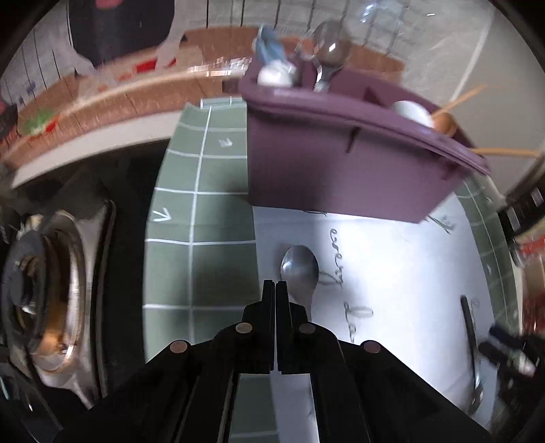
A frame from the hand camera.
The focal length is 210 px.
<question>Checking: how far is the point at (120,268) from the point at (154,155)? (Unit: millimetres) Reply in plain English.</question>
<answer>Straight-line distance, the point at (120,268) to the point at (154,155): 123 millimetres.</answer>
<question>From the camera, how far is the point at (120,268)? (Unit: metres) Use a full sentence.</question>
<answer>Measured from the camera, the point at (120,268) is 0.129 metres away.</answer>
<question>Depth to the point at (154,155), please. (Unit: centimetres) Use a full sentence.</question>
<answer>The point at (154,155) lies at roughly 18.5 centimetres from the camera.</answer>
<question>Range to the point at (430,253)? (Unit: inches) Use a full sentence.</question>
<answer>From where the picture was taken, the point at (430,253) is about 6.8 inches away.</answer>
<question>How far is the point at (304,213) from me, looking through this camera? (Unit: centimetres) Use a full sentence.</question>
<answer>The z-distance from the camera to the point at (304,213) is 17.5 centimetres.</answer>
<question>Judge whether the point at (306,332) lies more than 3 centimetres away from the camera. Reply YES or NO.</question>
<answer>YES.</answer>
